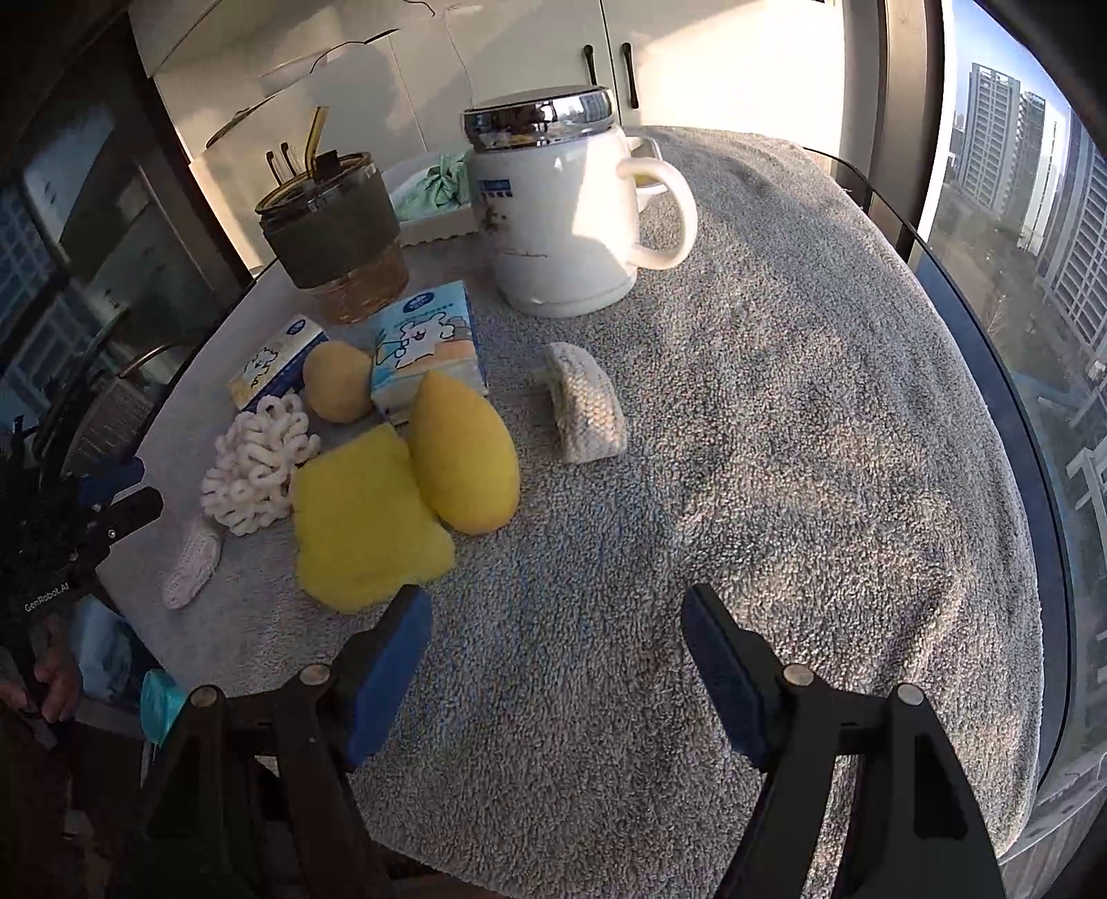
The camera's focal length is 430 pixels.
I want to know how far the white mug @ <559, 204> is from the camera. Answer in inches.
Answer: About 6.4 inches from the camera.
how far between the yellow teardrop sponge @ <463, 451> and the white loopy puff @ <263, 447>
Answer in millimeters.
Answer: About 106 millimeters, straight-line.
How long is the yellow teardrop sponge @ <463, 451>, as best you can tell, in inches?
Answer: Best guess, 2.3 inches.
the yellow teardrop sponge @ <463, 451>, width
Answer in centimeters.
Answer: Close to 3.7 centimeters.
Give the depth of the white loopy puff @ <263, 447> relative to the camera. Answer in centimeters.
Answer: That's 16.3 centimeters.
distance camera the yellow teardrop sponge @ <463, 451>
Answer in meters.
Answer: Somewhere near 0.144 meters.
